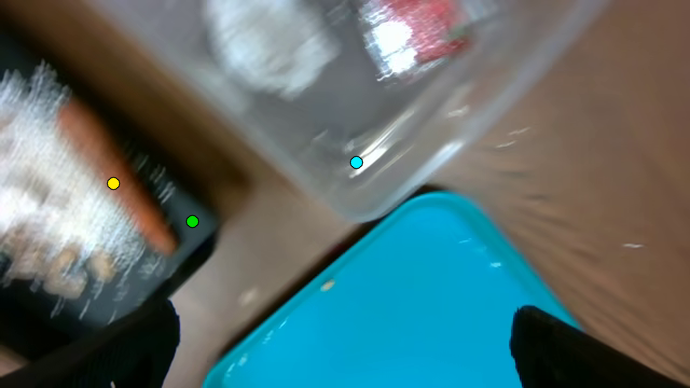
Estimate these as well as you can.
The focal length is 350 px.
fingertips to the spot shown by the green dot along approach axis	6.8 inches
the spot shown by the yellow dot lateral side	left
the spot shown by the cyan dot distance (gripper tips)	7.6 inches
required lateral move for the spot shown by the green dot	left
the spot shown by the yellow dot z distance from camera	9.7 inches
